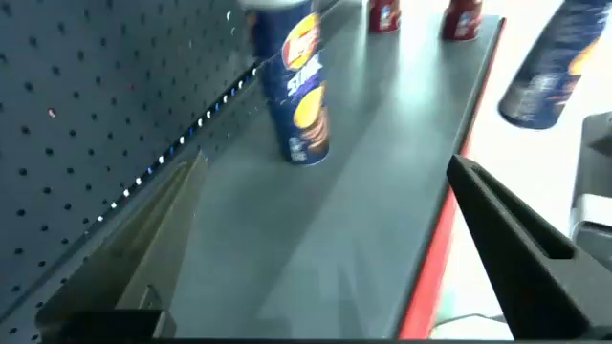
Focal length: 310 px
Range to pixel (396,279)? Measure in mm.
I'd say 274 millimeters.
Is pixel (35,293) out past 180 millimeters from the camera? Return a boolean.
true
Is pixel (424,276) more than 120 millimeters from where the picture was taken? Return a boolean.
true
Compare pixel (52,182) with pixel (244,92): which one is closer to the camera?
Looks like pixel (52,182).
